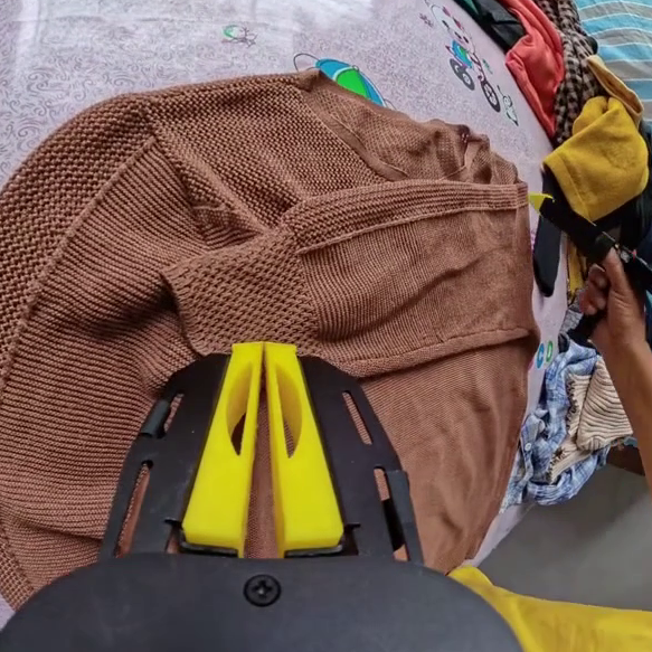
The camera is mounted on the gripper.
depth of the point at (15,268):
93 mm
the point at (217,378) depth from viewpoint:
97 mm
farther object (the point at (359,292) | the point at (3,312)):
the point at (359,292)
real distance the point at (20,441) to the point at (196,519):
121 mm
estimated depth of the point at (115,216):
127 mm
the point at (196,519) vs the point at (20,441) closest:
the point at (196,519)
